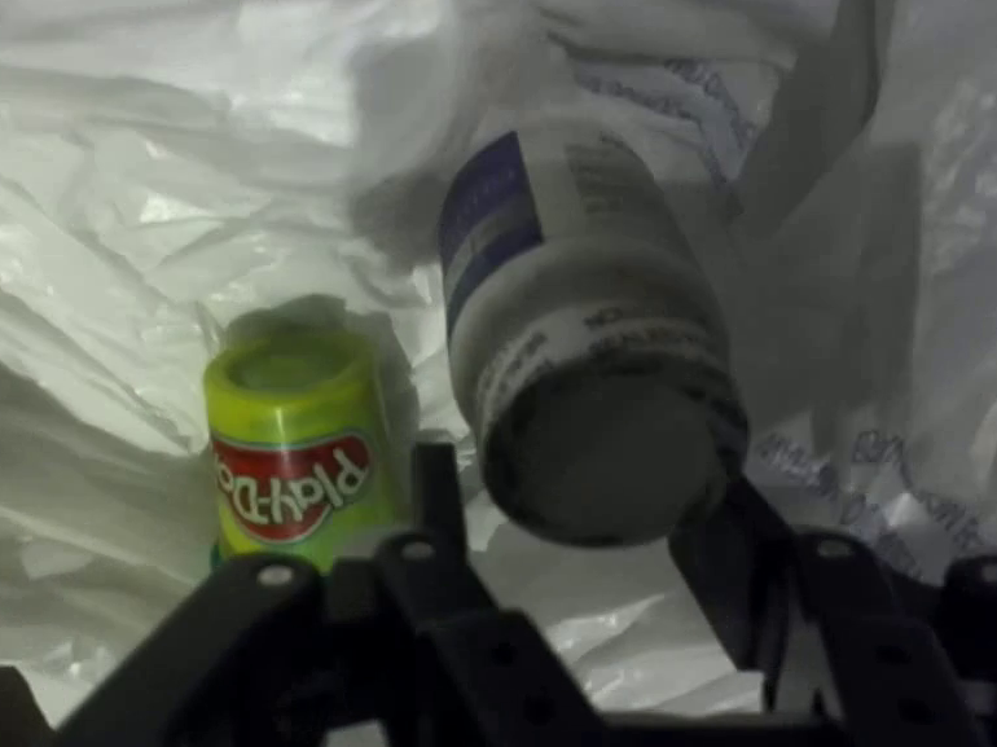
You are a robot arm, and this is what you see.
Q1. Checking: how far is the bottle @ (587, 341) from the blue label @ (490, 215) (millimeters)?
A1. Approximately 41 millimeters.

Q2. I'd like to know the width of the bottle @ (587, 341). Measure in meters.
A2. My estimate is 0.042 meters.

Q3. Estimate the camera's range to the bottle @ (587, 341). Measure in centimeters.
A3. That's 13.3 centimeters.

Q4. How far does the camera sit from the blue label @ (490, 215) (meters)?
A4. It's roughly 0.165 meters from the lens.

